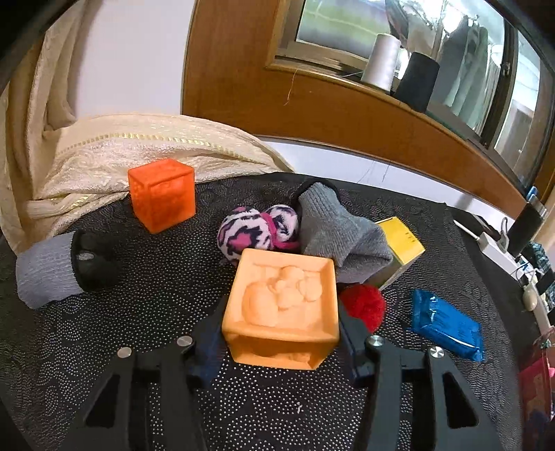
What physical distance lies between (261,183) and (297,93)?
13.6cm

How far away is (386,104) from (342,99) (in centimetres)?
7.5

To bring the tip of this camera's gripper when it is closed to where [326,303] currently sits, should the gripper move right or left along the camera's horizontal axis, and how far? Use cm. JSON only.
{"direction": "right", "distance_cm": 2.2}

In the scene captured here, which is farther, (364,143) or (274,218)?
(364,143)

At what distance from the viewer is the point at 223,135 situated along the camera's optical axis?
245 mm

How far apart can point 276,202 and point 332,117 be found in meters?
0.154

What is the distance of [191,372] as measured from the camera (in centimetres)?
6.2

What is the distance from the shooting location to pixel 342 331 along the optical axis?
8.7 cm

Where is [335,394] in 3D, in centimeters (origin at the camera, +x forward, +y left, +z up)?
(11.5, -3.7, -10.2)

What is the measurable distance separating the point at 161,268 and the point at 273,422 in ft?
0.471

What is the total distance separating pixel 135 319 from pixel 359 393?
0.559ft

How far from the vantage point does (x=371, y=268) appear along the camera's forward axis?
0.434 ft

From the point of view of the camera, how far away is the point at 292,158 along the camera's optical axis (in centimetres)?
31.2

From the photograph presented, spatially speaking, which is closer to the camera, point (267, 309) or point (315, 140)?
point (267, 309)

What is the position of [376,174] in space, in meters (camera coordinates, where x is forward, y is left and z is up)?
(0.340, -0.170, 0.123)

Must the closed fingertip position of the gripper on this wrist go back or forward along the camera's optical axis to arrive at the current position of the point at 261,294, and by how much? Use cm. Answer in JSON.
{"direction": "back", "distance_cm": 3.3}

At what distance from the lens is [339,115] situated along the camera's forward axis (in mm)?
261

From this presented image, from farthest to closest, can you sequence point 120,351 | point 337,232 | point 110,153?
1. point 110,153
2. point 337,232
3. point 120,351

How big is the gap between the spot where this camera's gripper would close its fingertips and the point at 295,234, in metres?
0.054

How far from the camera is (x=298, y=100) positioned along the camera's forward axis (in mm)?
241

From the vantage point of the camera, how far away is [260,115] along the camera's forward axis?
0.252m

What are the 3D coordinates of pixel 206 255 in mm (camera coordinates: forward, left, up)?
(178, 64, -10)

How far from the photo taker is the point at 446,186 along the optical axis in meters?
0.374

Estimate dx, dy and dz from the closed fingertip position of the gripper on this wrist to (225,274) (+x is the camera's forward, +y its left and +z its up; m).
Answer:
(0.038, 0.045, 0.010)

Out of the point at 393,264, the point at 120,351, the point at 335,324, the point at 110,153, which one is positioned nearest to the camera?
the point at 120,351

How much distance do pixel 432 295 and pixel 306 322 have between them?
15.7 cm

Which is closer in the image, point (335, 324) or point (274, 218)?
point (335, 324)
